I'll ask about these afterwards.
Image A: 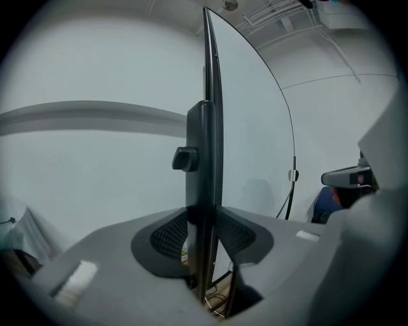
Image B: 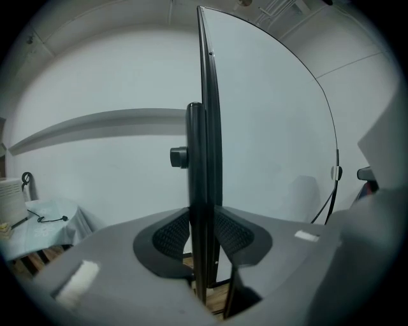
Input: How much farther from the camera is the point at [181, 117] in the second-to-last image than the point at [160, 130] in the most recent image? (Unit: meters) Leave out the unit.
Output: 0.124
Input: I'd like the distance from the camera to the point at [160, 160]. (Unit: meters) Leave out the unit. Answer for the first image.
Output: 0.823
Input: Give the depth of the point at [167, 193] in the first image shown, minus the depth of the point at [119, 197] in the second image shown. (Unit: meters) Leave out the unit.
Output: 0.262
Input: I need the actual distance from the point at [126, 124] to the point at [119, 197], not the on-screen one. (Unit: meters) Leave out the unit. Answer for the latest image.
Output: 0.594
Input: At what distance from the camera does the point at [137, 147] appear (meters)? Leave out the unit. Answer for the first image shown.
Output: 0.677
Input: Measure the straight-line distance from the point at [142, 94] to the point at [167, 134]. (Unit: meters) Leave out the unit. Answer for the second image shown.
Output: 0.385
